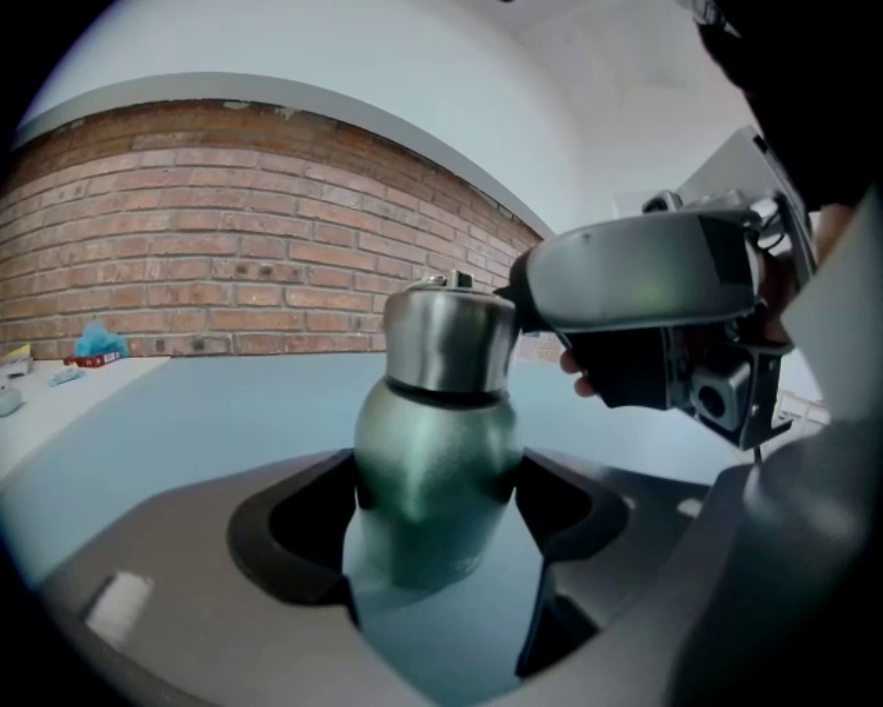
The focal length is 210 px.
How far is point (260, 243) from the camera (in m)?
0.370
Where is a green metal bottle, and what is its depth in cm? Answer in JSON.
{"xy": [439, 456], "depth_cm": 7.4}
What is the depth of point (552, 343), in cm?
142.5
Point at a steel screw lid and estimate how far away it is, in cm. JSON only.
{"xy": [447, 339], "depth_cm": 7.2}
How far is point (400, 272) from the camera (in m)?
0.617
